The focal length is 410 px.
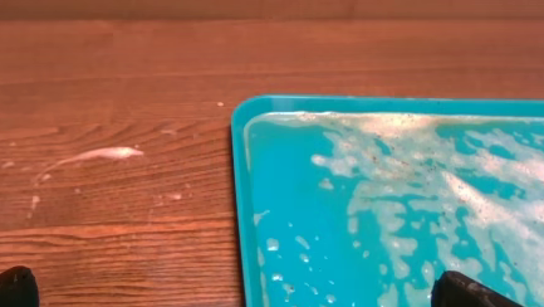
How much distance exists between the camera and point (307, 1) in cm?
61.2

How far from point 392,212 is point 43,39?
463 millimetres

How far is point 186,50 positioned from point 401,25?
339 millimetres

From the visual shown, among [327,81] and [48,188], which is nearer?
[48,188]

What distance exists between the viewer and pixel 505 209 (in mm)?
346

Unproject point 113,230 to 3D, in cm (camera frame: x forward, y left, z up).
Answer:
(28.5, 11.4, -5.6)

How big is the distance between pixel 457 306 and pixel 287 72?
42.3 centimetres

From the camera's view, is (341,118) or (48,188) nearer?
(48,188)

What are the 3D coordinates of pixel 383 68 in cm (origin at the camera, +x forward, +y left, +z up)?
(52.6, -13.9, 10.7)

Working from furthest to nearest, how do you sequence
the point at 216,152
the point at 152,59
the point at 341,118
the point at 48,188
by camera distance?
the point at 152,59, the point at 341,118, the point at 216,152, the point at 48,188

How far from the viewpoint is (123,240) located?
0.918ft

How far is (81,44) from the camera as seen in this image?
0.494 meters

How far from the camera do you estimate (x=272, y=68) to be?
497mm

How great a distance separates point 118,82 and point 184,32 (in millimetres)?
154

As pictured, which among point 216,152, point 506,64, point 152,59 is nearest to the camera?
point 216,152

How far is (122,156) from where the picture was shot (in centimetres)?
34.5

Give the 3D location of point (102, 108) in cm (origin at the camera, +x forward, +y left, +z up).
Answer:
(39.6, 17.1, 4.5)

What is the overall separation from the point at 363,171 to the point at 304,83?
0.154 m

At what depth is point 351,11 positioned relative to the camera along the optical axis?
64.0 centimetres

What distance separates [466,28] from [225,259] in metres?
0.573

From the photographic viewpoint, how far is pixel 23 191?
0.302 metres

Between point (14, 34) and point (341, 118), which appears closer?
point (341, 118)

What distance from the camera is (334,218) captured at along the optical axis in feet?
1.040
